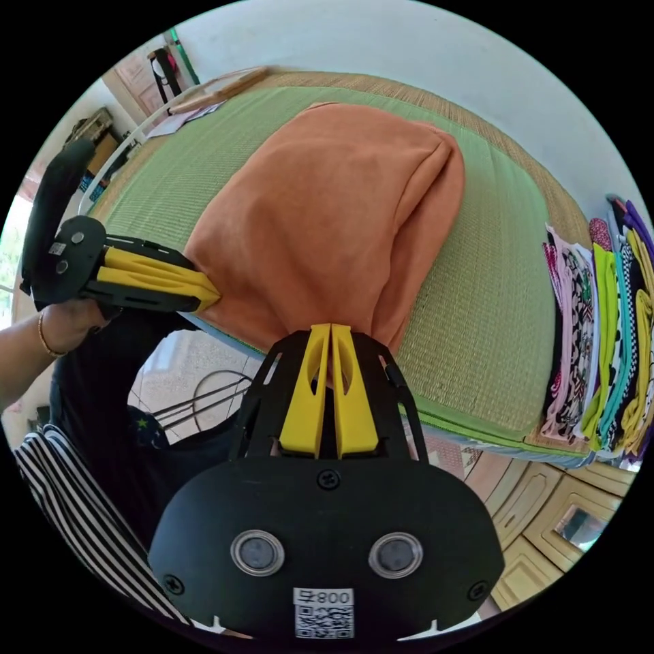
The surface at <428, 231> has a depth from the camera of 17.2 centimeters.
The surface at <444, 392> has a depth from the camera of 19.4 centimeters.
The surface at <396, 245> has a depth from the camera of 18.0 centimeters.
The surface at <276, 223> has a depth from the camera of 16.3 centimeters.
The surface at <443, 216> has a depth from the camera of 17.0 centimeters.
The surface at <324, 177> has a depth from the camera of 16.7 centimeters.
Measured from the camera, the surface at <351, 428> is 6.5 centimeters away.
